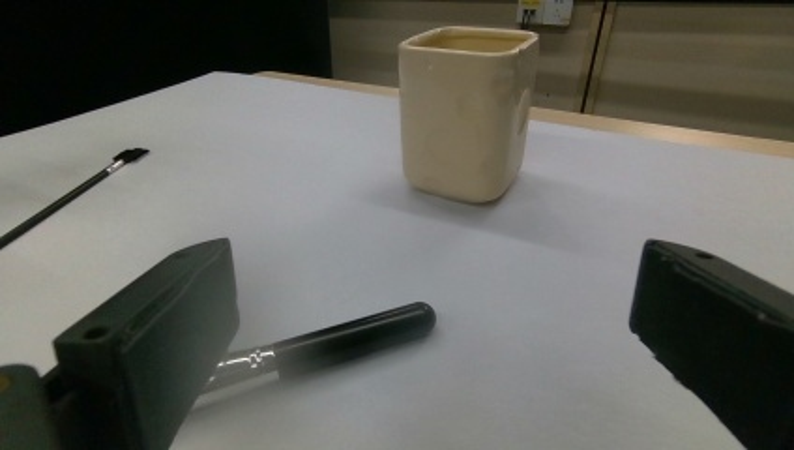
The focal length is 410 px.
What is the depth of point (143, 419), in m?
0.061
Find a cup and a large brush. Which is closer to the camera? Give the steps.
Cup: pixel (469, 113), depth ≈ 26.0 cm
Large brush: pixel (328, 344), depth ≈ 18.8 cm
Depths: 18.8 < 26.0
Closer to the camera: large brush
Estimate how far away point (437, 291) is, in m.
0.232
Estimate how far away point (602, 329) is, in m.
0.204
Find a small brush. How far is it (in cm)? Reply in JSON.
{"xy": [75, 194], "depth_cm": 34.5}
